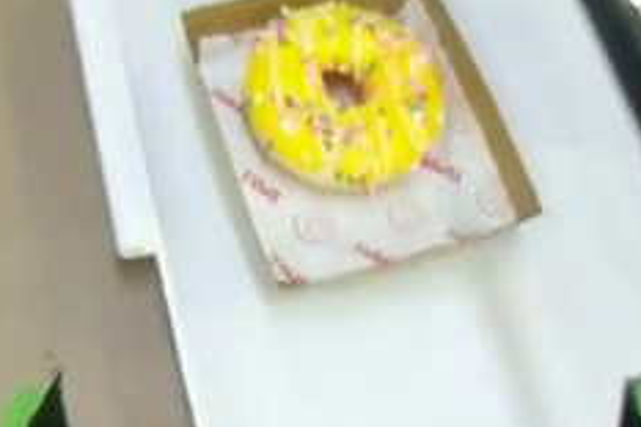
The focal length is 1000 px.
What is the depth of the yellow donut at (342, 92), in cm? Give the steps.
Actual span ~ 9.1 cm
Edges: (246, 96), (441, 96)
Span in the image = 441 - 246 = 195 px
Depth = focal length * actual span / span in the image = 1000 * 9.1 / 195 = 46.7 cm
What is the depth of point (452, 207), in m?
0.461
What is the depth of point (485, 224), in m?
0.459
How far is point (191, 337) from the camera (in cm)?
40.4
